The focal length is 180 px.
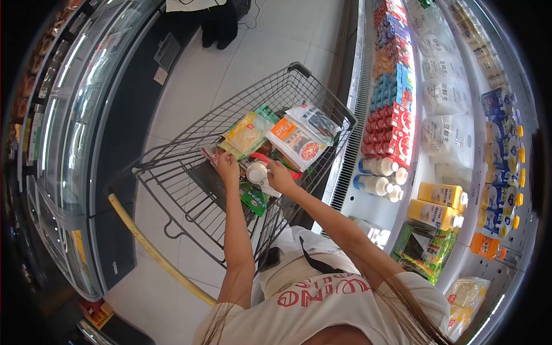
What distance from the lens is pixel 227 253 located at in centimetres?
39.9

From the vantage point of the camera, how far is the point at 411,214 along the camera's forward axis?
20.72 inches

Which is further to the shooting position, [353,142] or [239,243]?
[353,142]

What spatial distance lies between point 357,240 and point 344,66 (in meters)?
1.292

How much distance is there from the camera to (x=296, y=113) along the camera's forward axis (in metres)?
0.751

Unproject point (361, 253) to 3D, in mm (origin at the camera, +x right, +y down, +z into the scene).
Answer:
(185, 172, 320)

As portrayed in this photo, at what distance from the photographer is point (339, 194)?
2.967 ft

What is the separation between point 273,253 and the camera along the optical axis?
528 mm

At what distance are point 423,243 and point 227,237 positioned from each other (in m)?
0.672

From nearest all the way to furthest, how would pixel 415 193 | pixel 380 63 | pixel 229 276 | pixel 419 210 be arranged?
pixel 229 276 < pixel 419 210 < pixel 415 193 < pixel 380 63

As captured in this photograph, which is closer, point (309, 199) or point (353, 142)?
point (309, 199)

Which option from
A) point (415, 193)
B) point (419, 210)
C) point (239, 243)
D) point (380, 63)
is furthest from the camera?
point (380, 63)

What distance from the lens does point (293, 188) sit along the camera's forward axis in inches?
19.19

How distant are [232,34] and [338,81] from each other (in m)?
1.022

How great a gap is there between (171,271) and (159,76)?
144.1cm

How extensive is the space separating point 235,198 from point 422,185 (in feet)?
2.354

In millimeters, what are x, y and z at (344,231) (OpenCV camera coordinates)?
(158, 132, 367)

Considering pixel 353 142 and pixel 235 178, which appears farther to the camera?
pixel 353 142

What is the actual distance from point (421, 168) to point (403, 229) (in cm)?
26.8

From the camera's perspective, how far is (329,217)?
0.399 metres

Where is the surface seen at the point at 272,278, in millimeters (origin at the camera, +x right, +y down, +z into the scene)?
(-9, 298, 441)

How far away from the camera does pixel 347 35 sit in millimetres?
1089

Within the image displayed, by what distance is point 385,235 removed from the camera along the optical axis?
674 millimetres
